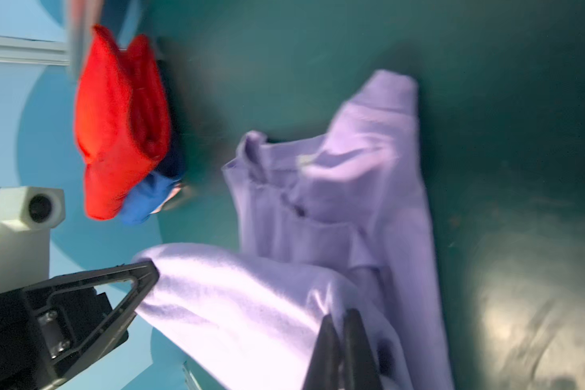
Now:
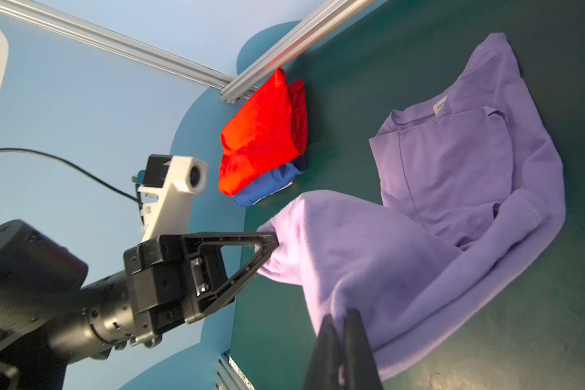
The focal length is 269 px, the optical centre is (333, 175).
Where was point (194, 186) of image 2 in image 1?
moved
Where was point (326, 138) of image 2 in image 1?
[192, 127]
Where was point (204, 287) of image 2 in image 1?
moved
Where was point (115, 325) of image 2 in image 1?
moved
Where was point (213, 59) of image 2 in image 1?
[21, 24]
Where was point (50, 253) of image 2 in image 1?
moved
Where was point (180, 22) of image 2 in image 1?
out of view
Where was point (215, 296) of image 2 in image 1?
moved
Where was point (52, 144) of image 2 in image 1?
out of view
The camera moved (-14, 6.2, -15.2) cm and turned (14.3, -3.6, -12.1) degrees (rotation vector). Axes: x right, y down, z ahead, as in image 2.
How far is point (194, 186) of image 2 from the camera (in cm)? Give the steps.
Match in image 1: it moved, so can't triangulate
Estimated depth ≈ 25.4 cm
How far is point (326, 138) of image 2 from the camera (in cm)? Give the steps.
Match in image 1: (192, 127)
Lens distortion: small
Without the rotation = (192, 127) rotated by (-14.3, 3.6, 12.1) degrees = (221, 169)
Shift in x = 221 - 326 = -105 px
Pixels from centre = 221 - 333 = -112 px
Depth = (focal length × move right - pixels from centre × move ahead) / shift = (269 × (-14) - (-112) × (-15.2)) / (-105) = (-3766 - 1702.4) / (-105) = -5468.4 / (-105) = 52.1 cm
